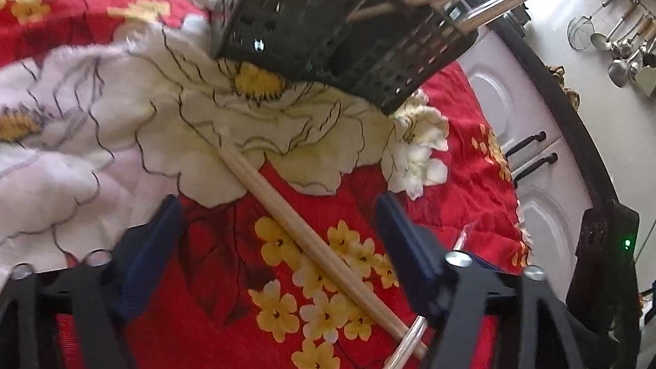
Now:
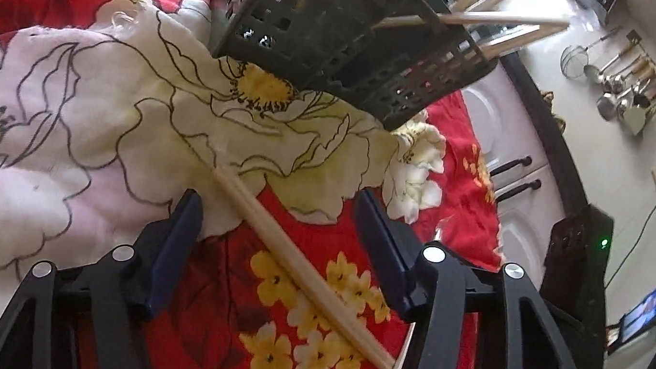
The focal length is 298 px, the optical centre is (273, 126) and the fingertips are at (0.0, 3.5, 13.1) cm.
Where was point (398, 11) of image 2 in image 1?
[365, 2]
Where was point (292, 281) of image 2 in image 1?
[296, 244]
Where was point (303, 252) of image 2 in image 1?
[305, 220]
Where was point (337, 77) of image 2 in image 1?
[327, 68]
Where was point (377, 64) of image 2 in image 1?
[359, 51]
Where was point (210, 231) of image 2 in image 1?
[219, 199]
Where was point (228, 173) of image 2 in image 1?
[232, 152]
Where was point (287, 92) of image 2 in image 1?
[279, 83]
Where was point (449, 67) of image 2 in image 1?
[430, 46]
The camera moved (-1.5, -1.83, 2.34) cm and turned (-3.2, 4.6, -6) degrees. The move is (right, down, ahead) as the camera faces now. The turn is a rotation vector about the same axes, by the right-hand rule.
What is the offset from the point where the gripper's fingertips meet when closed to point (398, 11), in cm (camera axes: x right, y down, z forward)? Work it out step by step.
Match in image 1: (365, 2)
Lens distortion: too large to triangulate
Depth by eye ≈ 14.0 cm
Right of the camera ≈ 6.6 cm
Down from the camera ≈ -6.1 cm
Offset = (right, down, depth) - fingertips = (6.6, -6.1, 14.0) - (0.0, 3.5, 13.1) = (6.6, -9.6, 0.9) cm
Between the fingers? no
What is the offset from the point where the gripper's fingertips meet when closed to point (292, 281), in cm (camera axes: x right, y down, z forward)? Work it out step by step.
Match in image 1: (296, 244)
Lens distortion: too large to triangulate
Depth by eye ≈ 12.1 cm
Right of the camera ≈ 0.9 cm
Down from the camera ≈ 7.0 cm
Offset = (right, down, depth) - fingertips = (0.9, 7.0, 12.1) - (0.0, 3.5, 13.1) = (0.9, 3.5, -1.0) cm
Between the fingers? no
